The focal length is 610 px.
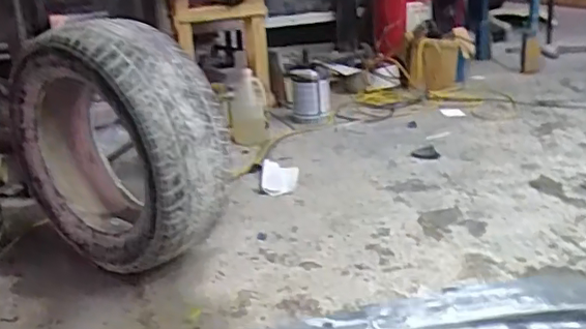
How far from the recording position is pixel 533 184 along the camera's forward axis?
1905 mm

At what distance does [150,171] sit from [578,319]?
0.872 meters

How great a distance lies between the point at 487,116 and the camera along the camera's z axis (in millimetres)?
2718

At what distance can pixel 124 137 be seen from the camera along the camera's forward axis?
243.7 cm

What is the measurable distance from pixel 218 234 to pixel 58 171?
469 millimetres

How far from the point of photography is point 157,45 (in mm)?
1336

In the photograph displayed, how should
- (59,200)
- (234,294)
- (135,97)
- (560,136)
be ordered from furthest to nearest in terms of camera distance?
(560,136), (59,200), (234,294), (135,97)

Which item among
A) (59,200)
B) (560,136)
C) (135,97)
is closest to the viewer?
(135,97)

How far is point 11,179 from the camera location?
85.19 inches

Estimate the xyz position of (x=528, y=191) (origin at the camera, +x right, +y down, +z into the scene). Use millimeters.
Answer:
(719, 84, 1858)

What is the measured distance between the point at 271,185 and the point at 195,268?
66.3 cm

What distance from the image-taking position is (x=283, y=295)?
1.394 metres

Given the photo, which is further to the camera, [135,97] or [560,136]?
[560,136]

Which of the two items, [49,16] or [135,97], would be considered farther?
[49,16]

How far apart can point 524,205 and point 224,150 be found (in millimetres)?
930

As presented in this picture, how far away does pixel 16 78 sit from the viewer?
1479 mm

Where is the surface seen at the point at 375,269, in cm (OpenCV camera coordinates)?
(20.2, 25.8, 150.1)

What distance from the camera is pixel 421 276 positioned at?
144.4 cm

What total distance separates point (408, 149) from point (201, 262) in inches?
39.52

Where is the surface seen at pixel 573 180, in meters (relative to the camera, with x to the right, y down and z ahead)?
(0.925, 0.053, 2.007)

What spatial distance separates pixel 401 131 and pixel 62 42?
1.465m

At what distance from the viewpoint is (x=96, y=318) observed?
1358 millimetres
